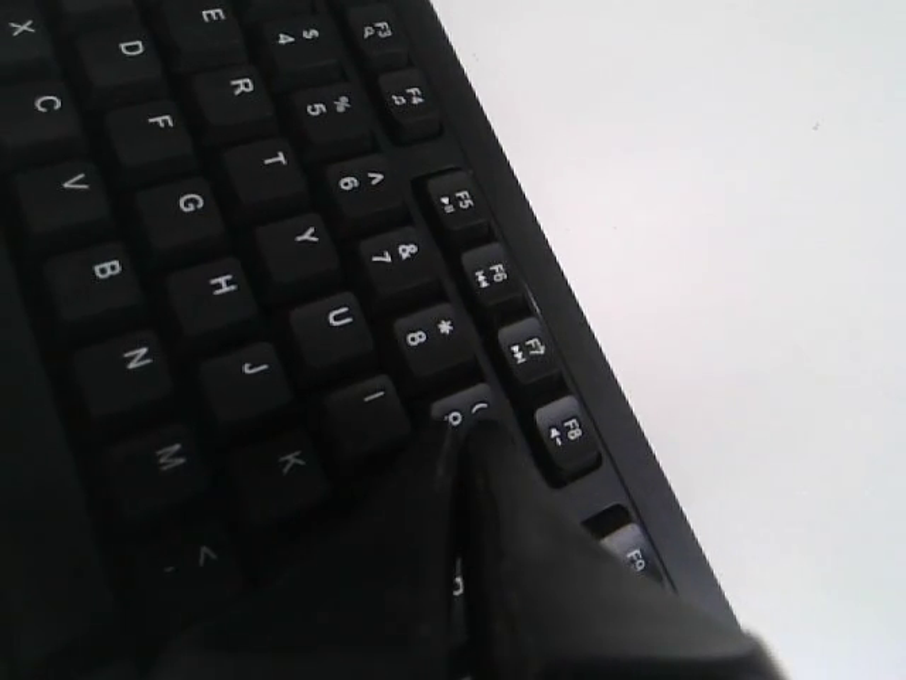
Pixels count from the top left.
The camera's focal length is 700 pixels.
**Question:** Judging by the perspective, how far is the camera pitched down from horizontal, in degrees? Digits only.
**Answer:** 66

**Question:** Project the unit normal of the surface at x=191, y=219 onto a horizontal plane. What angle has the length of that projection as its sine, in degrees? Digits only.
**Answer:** 3

